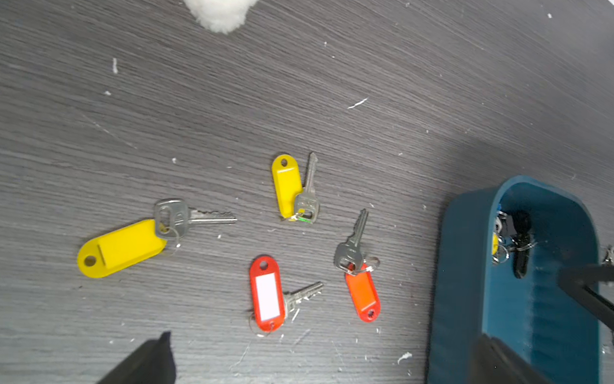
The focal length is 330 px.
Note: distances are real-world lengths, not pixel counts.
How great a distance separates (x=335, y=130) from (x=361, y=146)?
2.9 cm

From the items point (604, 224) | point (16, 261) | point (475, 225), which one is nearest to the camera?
point (16, 261)

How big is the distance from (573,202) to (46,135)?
0.43 metres

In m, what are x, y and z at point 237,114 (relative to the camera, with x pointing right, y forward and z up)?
(-0.052, 0.246, 0.056)

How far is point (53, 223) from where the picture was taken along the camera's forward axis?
0.20 metres

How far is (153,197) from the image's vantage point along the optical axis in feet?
0.72

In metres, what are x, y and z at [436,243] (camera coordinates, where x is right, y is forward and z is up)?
(0.127, 0.318, -0.047)

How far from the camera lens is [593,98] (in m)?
0.47

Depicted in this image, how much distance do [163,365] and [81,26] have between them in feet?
0.69

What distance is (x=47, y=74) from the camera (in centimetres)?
19.9

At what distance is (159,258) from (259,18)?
18.7 centimetres

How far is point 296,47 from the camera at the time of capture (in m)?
0.27

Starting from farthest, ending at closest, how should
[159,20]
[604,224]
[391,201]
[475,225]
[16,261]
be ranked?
[604,224] > [391,201] > [475,225] > [159,20] > [16,261]

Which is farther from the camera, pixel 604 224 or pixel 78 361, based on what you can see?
pixel 604 224

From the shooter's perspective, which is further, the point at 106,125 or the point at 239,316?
the point at 239,316

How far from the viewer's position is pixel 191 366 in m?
0.22

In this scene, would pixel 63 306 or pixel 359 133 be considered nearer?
pixel 63 306

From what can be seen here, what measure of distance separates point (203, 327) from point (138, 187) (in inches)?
3.85

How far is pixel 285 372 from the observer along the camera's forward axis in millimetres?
247

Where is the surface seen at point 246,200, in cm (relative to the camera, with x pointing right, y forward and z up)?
(-4.5, 24.4, -0.5)

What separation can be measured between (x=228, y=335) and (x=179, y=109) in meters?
0.15

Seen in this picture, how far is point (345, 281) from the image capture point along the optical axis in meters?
0.27

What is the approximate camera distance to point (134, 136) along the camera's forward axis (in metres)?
0.22
